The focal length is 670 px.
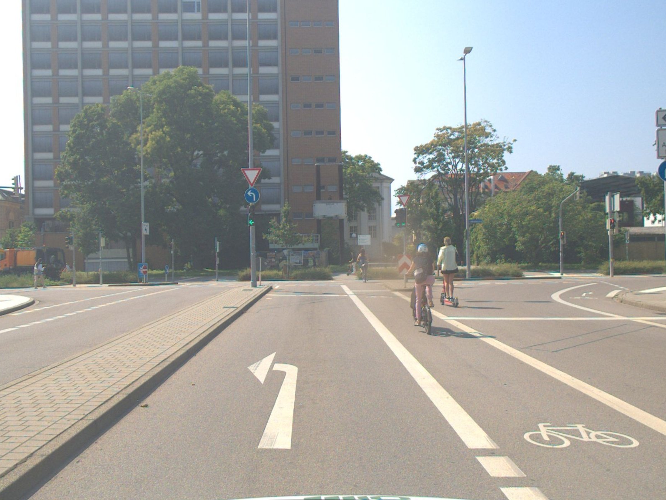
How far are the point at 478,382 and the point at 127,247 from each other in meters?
65.4

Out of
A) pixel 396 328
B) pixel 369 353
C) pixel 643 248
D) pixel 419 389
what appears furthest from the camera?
pixel 643 248

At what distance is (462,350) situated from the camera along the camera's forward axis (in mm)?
10558

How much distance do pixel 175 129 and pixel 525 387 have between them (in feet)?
199

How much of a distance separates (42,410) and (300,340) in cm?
596

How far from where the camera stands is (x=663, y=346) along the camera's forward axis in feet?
36.6

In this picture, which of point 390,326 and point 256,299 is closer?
point 390,326

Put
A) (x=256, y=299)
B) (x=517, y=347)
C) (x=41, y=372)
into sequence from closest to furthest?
1. (x=41, y=372)
2. (x=517, y=347)
3. (x=256, y=299)

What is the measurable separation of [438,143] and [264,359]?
237ft

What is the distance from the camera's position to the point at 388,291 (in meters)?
25.9

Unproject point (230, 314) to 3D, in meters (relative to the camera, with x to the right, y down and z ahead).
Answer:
(-2.28, 1.38, 14.96)

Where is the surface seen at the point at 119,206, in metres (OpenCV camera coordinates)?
(-19.62, -3.84, 61.34)

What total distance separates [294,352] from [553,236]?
5393cm

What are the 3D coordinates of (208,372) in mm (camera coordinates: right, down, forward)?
(-1595, 1492, 8607)

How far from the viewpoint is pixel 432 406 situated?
6768mm

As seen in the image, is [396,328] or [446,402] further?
[396,328]

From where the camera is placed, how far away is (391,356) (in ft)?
32.4

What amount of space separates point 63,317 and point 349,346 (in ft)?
30.3

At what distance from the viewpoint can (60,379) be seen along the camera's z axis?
7440 millimetres

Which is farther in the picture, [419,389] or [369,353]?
[369,353]

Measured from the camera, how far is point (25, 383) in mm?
7100

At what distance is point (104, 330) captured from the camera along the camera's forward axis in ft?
44.2

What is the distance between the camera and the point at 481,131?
8012 centimetres
